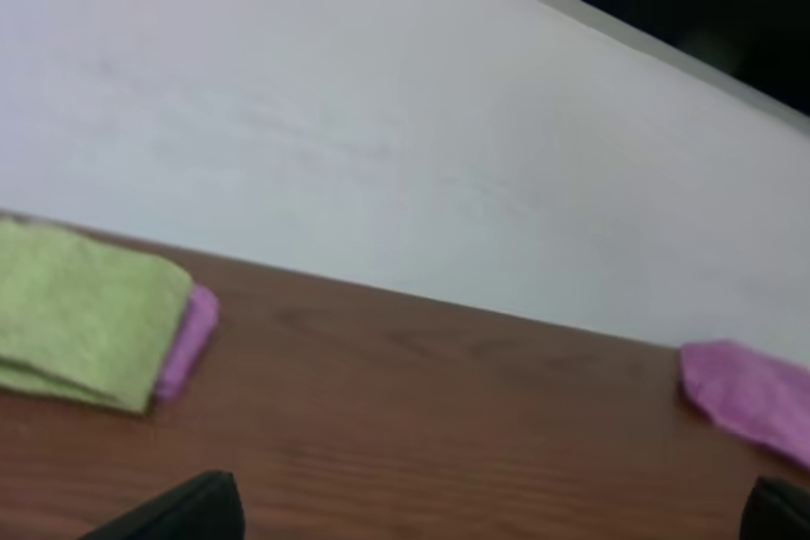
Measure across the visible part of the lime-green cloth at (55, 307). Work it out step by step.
Actual span ≈ 10.9 cm
Opposite edges: (40, 393), (70, 233)
Span in the image = √((70 − 40)² + (393 − 233)²) = 163 px
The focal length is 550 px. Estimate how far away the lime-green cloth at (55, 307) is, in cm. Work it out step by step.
Distance = focal length × actual span / span in the image = 550 × 10.9 / 163 = 36.8 cm
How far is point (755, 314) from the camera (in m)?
0.926
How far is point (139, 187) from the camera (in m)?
0.558
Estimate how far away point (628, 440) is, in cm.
57.4
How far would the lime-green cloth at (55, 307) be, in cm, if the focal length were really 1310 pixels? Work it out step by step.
Distance = focal length × actual span / span in the image = 1310 × 10.9 / 163 = 87.6 cm
